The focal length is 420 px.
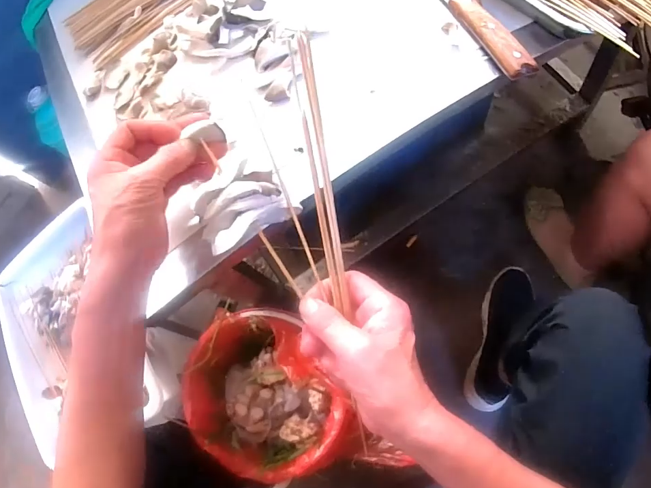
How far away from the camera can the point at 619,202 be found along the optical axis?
0.449 metres

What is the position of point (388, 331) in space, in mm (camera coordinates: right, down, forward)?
(44, 59, 281)

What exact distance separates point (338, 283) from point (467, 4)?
30.4cm

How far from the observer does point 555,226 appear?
2.422 feet

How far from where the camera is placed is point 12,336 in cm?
54.9

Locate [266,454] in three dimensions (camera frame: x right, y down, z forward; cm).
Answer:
(-8.6, 30.3, 54.9)

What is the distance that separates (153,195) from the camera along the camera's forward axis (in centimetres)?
27.8

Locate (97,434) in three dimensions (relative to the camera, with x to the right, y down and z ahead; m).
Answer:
(-0.165, 0.130, 0.244)

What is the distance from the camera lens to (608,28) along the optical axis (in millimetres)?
282

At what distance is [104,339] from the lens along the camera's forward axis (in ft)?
0.847

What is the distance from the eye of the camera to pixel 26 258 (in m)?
0.600

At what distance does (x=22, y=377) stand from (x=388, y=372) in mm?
609

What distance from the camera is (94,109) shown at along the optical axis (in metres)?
0.421

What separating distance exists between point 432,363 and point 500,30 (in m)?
0.594

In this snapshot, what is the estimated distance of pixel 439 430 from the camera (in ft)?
0.824
